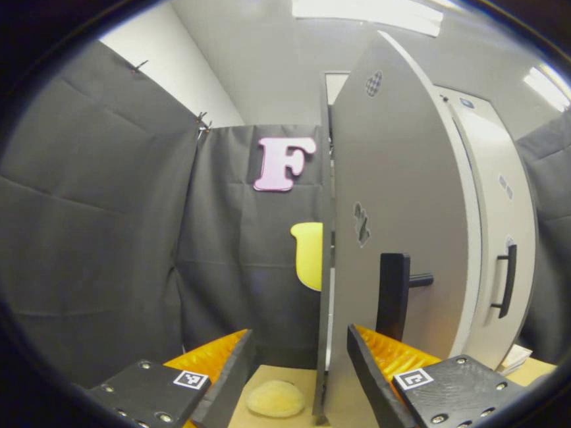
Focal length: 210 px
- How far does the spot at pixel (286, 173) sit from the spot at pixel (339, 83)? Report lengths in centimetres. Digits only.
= 57.4
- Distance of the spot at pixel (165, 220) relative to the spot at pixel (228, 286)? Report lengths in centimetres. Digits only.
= 41.5
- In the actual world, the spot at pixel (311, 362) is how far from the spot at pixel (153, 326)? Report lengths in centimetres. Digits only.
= 69.2
